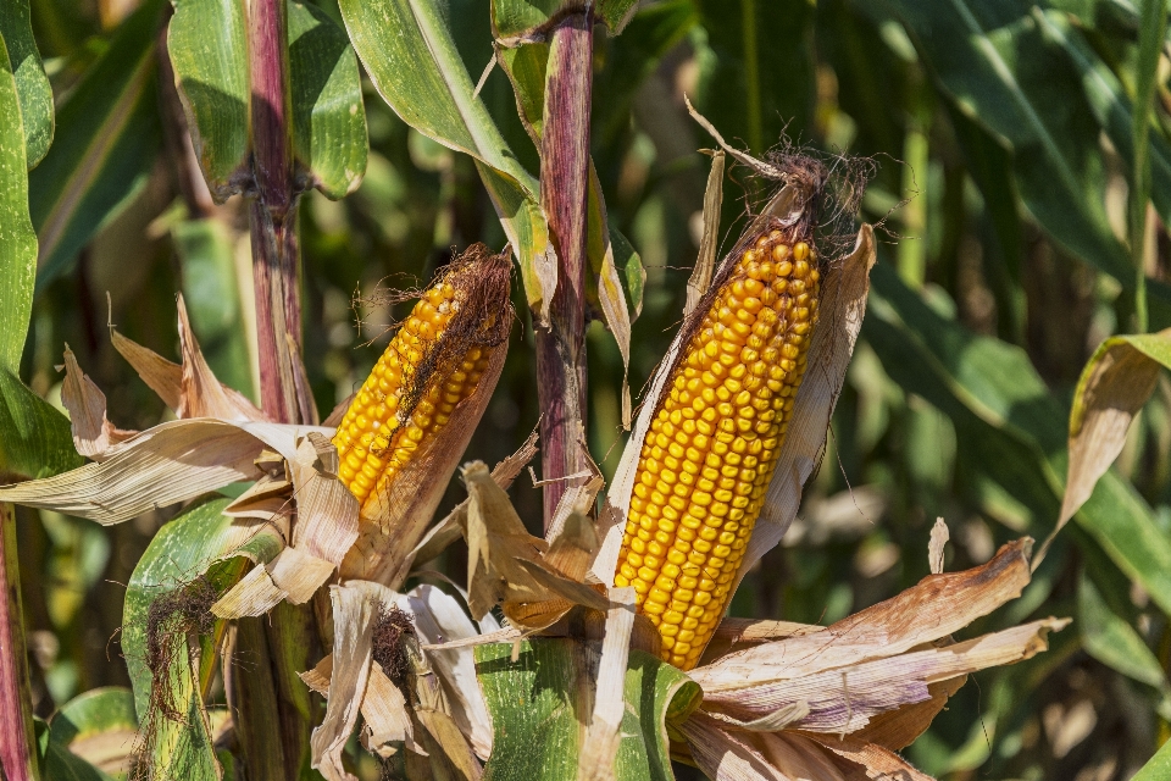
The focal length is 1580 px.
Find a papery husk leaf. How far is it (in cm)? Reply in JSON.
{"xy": [880, 680], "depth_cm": 56.2}
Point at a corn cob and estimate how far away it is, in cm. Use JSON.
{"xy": [717, 442], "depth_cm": 55.5}
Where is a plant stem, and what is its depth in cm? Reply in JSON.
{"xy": [570, 255], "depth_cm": 57.4}
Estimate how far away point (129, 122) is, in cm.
82.0
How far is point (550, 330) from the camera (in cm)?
57.7
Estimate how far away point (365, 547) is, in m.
0.61
